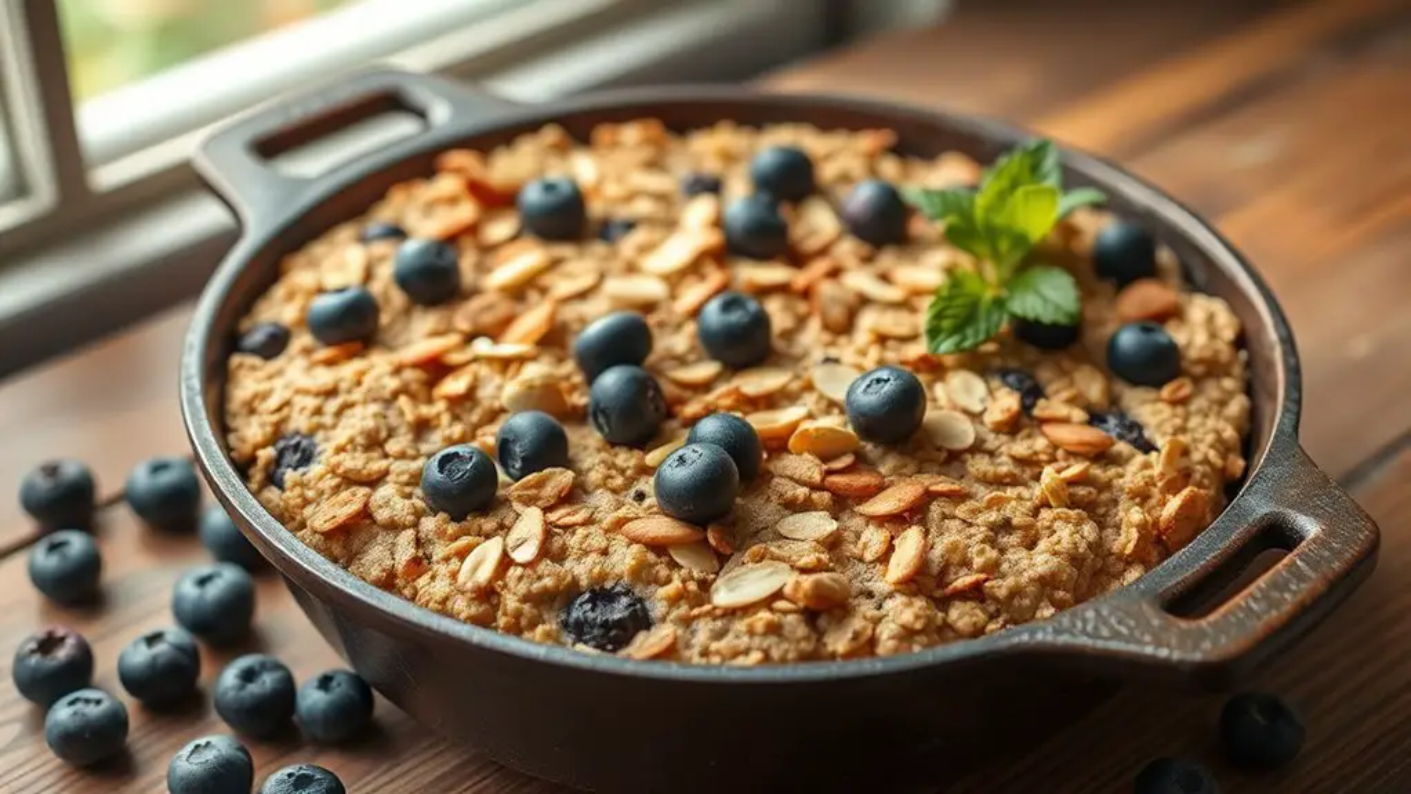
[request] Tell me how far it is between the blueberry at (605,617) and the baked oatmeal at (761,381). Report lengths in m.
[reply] 0.081 metres
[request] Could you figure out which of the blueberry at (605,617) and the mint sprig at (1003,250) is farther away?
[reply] the mint sprig
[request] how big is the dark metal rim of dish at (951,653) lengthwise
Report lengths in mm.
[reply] 226 millimetres
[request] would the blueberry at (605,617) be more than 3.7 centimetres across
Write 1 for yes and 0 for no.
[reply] 0
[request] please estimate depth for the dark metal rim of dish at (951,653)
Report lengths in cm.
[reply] 49.9 centimetres
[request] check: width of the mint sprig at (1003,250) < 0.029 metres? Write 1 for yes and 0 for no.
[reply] 0
